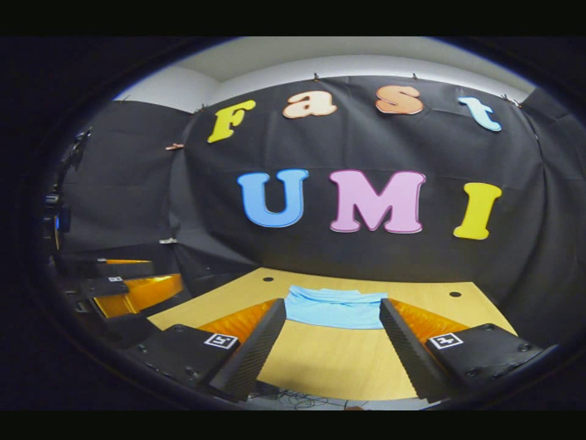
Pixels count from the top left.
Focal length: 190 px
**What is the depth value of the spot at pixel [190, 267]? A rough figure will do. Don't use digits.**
Ninety-one centimetres.

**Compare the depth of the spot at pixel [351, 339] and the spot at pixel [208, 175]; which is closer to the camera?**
The spot at pixel [351, 339].

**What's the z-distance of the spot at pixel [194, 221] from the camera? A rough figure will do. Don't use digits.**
Eighty-six centimetres.

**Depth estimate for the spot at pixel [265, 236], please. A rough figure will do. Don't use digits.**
Eighty-eight centimetres.

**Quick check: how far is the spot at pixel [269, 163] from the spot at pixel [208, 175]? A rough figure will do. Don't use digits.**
Thirty-four centimetres.

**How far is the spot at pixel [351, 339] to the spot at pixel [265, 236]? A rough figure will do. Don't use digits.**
Sixty-four centimetres.

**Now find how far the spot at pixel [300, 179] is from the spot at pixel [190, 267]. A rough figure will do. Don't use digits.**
Eighty-two centimetres.

